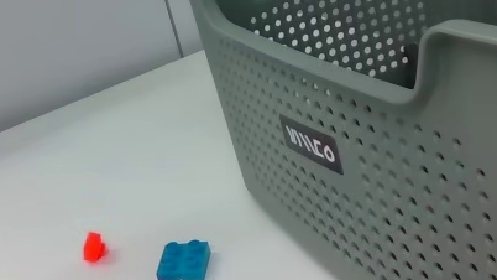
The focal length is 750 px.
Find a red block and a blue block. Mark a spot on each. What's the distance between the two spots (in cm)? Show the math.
Red block: at (94, 245), depth ≈ 54.5 cm
Blue block: at (184, 260), depth ≈ 50.1 cm
Gap in the image plane ≈ 6.4 cm
Depth gap = 54.5 - 50.1 = 4.4 cm
Distance = √(gap in the image plane² + depth gap²) = √(6.4² + 4.4²) = 7.8 cm
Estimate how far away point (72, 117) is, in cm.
81.1
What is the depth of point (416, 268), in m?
0.361
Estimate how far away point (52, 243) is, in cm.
58.6
